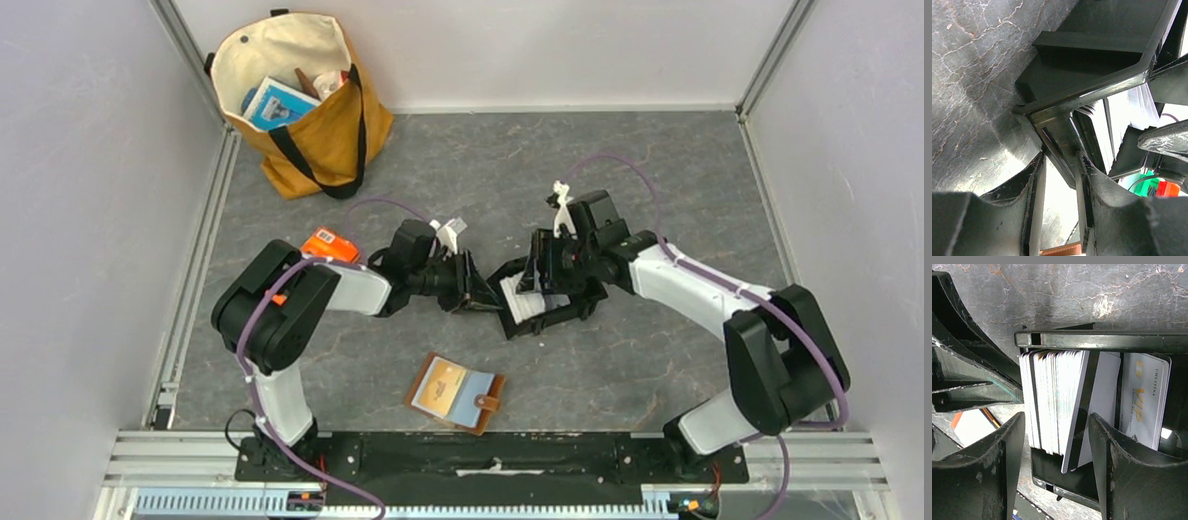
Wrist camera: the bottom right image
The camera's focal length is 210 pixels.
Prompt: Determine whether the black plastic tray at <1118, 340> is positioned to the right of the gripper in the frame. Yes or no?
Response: Yes

